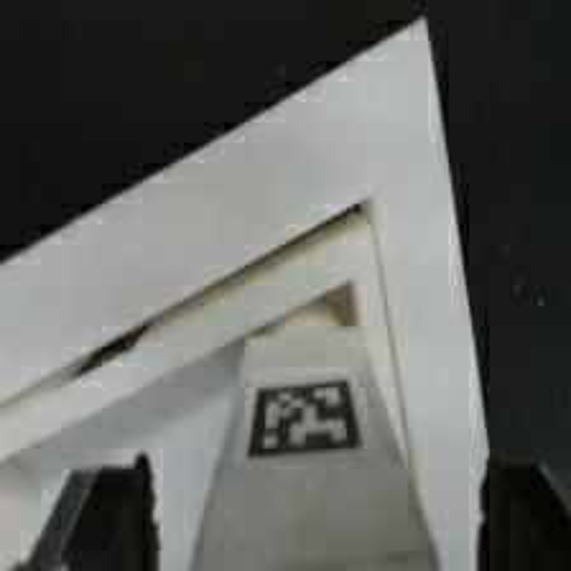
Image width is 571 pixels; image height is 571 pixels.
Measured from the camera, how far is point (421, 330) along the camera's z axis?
109 mm

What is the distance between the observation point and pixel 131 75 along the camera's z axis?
5.16 inches

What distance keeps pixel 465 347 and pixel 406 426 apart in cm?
2.0

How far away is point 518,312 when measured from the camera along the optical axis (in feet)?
0.451

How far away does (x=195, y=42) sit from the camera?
0.130 m

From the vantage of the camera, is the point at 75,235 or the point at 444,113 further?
the point at 444,113

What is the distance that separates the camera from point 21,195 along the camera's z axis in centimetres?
13.6

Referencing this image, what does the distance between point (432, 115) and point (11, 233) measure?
0.136 meters

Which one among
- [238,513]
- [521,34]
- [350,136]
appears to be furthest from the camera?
[521,34]

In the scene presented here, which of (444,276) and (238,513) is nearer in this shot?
(238,513)

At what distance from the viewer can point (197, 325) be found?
0.360ft

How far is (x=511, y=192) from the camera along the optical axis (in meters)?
0.133

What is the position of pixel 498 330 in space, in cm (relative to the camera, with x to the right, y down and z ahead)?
(7.1, 0.9, 13.8)

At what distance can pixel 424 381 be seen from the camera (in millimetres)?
111

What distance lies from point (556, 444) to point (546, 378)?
0.58 inches

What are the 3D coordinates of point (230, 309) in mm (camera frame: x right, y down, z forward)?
(-16, 4, 109)

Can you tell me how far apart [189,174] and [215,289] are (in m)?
0.019

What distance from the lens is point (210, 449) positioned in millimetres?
141

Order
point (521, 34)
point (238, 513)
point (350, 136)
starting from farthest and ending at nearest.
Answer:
point (521, 34), point (350, 136), point (238, 513)

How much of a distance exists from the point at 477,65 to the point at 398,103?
43mm

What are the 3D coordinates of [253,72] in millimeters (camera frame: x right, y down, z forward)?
(-12, -38, 130)

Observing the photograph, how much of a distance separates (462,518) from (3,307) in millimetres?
133
